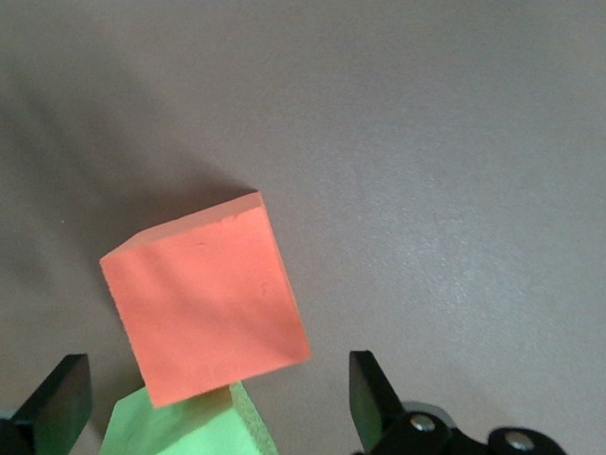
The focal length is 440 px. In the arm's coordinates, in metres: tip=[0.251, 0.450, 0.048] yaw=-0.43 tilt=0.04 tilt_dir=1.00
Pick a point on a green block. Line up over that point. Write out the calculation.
Green block: pixel (190, 432)
Spot straight below the gripper: (220, 359)
Gap right in the picture: about -0.012 m
Gap up in the picture: about -0.025 m
Picture right, in the arm's axes = (cos(yaw), sin(yaw)) = (cos(-0.43), sin(-0.43)) = (0.909, -0.417)
Picture up, in the arm's axes = (-sin(yaw), cos(yaw)) = (0.417, 0.909)
Move = gap right * picture right + gap up * picture up = -0.012 * (0.909, -0.417) + (-0.025) * (0.417, 0.909) = (-0.021, -0.018) m
New position = tip + move = (0.251, 0.450) + (-0.021, -0.018) = (0.230, 0.432) m
Distance to move = sqrt((-0.021)^2 + (-0.018)^2) = 0.028 m
Lined up before the move (within 0.02 m)? 0.028 >= 0.02, so no
